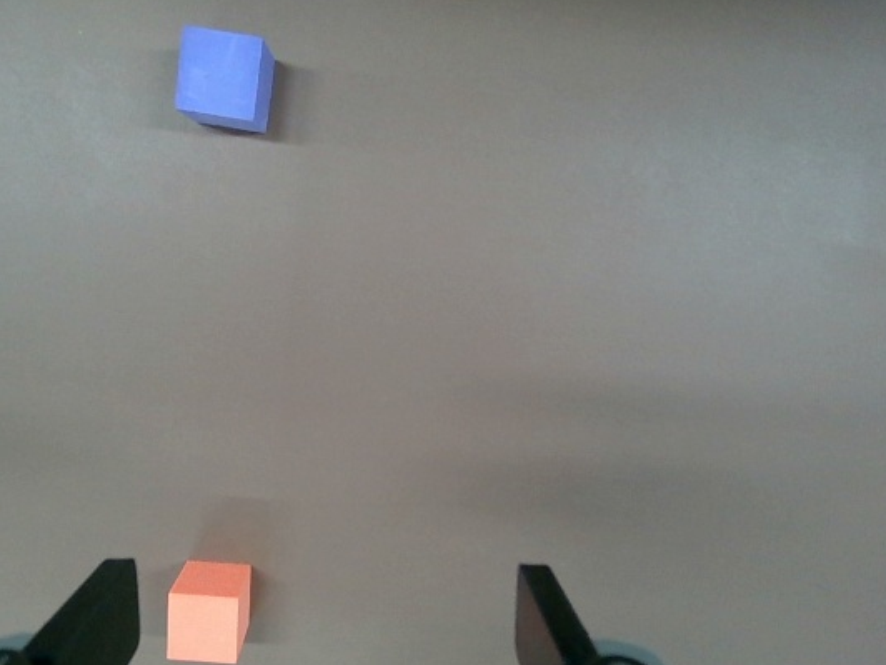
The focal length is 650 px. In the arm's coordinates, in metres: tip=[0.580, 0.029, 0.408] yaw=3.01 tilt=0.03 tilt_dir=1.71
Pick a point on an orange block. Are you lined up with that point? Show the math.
Orange block: pixel (210, 592)
Going straight down, the gripper lands at: (355, 343)
Offset right in the picture ≈ -0.129 m
Offset up in the picture ≈ -0.208 m
Picture right, in the arm's axes = (cos(yaw), sin(yaw)) = (cos(3.01), sin(3.01)) = (-0.991, 0.131)
Picture up, in the arm's axes = (-sin(yaw), cos(yaw)) = (-0.131, -0.991)
Move = offset right · picture right + offset up · picture up = -0.129 · (-0.991, 0.131) + (-0.208) · (-0.131, -0.991) = (0.155, 0.189) m
Target = tip + move = (0.580, 0.029) + (0.155, 0.189) = (0.735, 0.218) m
Length of the move = √(0.155² + 0.189²) = 0.244 m
Lined up (within 0.02 m)? 0.244 ≥ 0.02, so no
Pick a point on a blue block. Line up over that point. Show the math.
Blue block: pixel (225, 67)
Going straight down, the gripper lands at: (355, 343)
Offset right in the picture ≈ -0.091 m
Offset up in the picture ≈ 0.216 m
Picture right, in the arm's axes = (cos(yaw), sin(yaw)) = (cos(3.01), sin(3.01)) = (-0.991, 0.131)
Picture up, in the arm's axes = (-sin(yaw), cos(yaw)) = (-0.131, -0.991)
Move = offset right · picture right + offset up · picture up = -0.091 · (-0.991, 0.131) + 0.216 · (-0.131, -0.991) = (0.062, -0.226) m
Target = tip + move = (0.580, 0.029) + (0.062, -0.226) = (0.642, -0.197) m
Length of the move = √(0.062² + (-0.226)²) = 0.234 m
Already lined up (within 0.02 m)? 0.234 ≥ 0.02, so no
